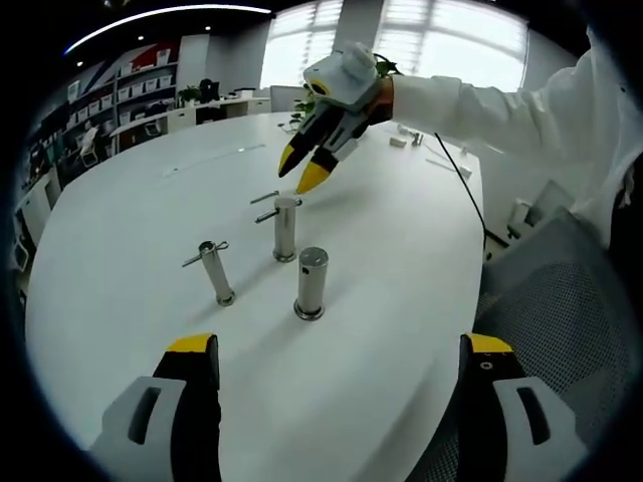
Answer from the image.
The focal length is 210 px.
To fit around the bare pin, the fingers should spread 19 mm.
